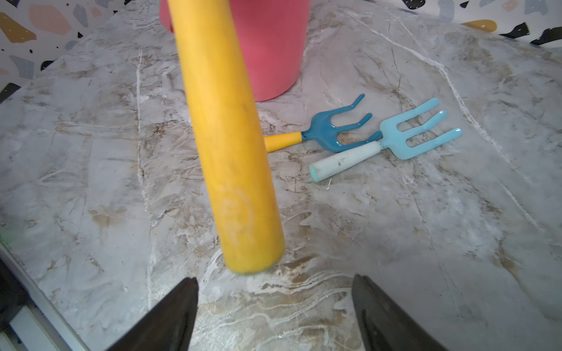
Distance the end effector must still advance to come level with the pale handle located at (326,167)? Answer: 179 mm
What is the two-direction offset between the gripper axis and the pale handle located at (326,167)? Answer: right 65 mm; down 22 mm
